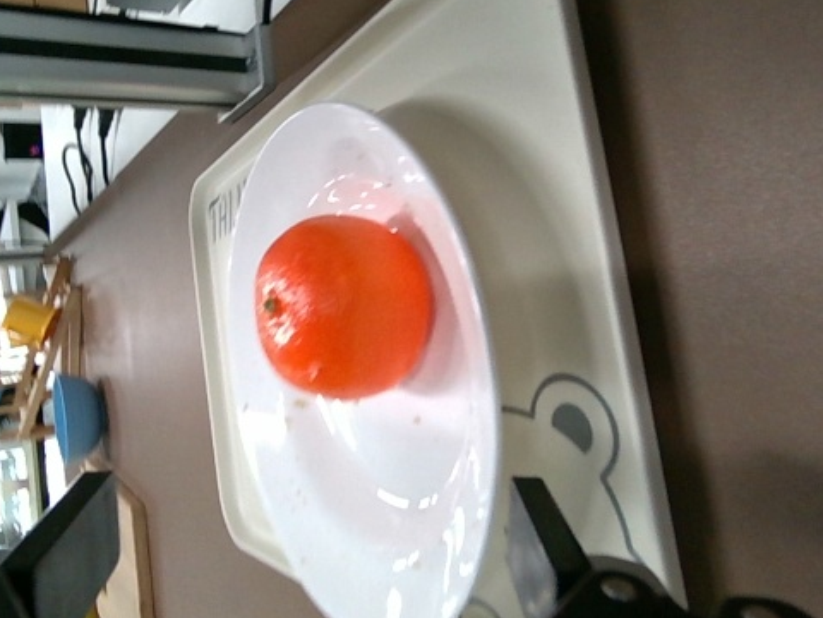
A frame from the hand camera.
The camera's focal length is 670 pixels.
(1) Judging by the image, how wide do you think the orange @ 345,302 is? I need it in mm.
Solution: That'd be about 70 mm.
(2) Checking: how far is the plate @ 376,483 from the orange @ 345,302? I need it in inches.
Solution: Close to 4.3 in.
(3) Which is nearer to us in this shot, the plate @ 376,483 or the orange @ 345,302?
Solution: The nearer one is the orange.
